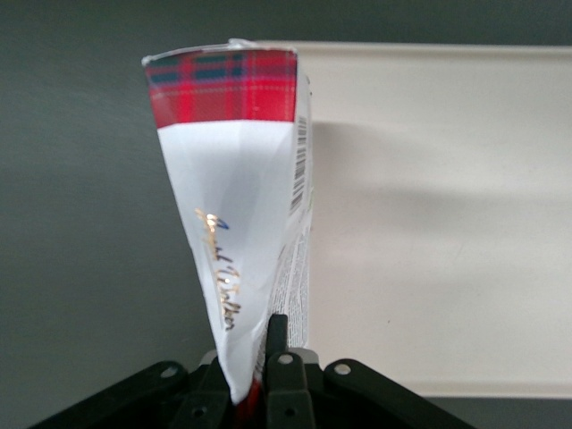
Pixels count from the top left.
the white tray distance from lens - 27 centimetres.
